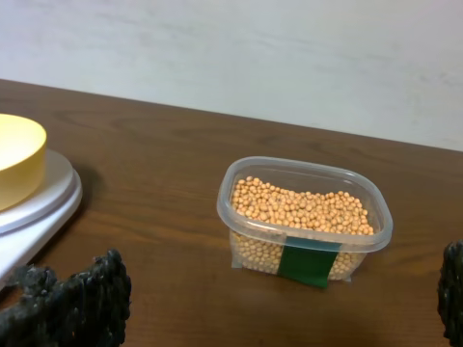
**To keep the bowl at x=9, y=136 in the shot while discarding one half, left or right, which half goes?**
Right.

**If the scale at x=12, y=232 must end up exactly halfway across the photo, which way does it travel, left or right?**
Right.

